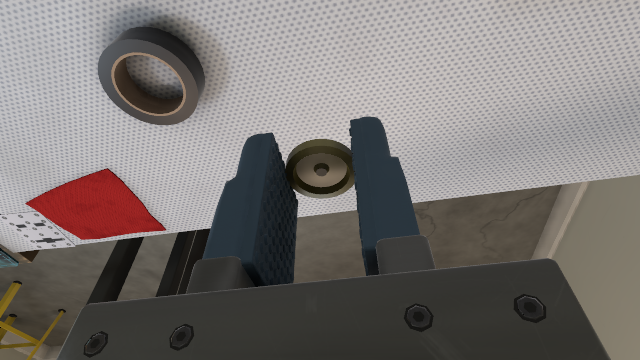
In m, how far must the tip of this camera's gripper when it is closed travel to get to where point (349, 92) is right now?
0.120

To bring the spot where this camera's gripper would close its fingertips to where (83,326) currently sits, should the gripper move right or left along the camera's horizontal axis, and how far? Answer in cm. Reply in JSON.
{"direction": "left", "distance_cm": 4.8}

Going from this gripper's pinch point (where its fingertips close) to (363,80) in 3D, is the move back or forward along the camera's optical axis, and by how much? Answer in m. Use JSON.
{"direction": "forward", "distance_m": 0.099}

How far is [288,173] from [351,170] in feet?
0.076

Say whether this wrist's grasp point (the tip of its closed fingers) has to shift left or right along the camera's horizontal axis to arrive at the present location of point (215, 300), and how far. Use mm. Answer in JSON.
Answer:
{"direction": "left", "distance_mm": 21}

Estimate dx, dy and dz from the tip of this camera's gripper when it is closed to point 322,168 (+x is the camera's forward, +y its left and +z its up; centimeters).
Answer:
(-0.3, -0.1, -0.1)

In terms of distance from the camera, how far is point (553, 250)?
5.051 feet

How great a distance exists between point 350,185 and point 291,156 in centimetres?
2.6

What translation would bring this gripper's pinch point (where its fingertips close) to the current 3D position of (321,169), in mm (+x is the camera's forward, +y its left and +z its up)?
(-3, 0, -2)

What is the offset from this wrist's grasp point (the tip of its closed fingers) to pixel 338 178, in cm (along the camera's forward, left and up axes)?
(0.3, -0.7, -0.5)

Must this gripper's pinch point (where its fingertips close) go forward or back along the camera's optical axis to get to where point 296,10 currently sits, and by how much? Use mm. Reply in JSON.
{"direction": "forward", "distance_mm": 68}

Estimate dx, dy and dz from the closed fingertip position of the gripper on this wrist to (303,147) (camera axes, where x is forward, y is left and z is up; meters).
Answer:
(-0.010, 0.006, 0.006)

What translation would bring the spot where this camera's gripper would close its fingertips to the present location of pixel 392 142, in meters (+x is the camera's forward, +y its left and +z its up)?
(0.136, -0.055, 0.023)

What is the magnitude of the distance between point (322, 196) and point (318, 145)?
2.5 cm

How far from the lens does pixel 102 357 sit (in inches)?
2.57

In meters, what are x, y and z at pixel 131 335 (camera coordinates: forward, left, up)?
(0.067, 0.036, -0.030)

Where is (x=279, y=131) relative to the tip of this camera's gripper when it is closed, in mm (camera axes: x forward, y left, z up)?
(128, 30, 31)

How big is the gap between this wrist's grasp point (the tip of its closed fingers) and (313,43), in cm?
11.3

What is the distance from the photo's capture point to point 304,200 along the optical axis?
0.313 meters

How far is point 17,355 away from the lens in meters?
2.360
